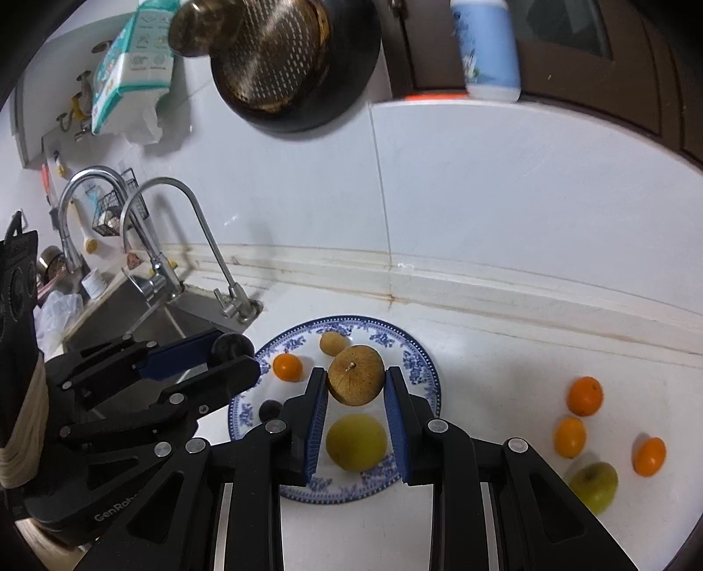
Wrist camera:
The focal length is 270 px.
### Flicking between left and right images of a stereo camera here, which would appear to jump more: the small brown fruit at [357, 373] or the green fruit at [357, 441]?
A: the small brown fruit B: the green fruit
A

### Hooking the small orange fruit at [570, 435] and towing it leftward across the picture would take it which way, away from the centre or toward the centre?
A: toward the centre B: away from the centre
A

### Counting objects from the left edge of the photo, would the small orange fruit at [570, 435] be counted before the green fruit at [357, 441]?
A: no B: yes
A

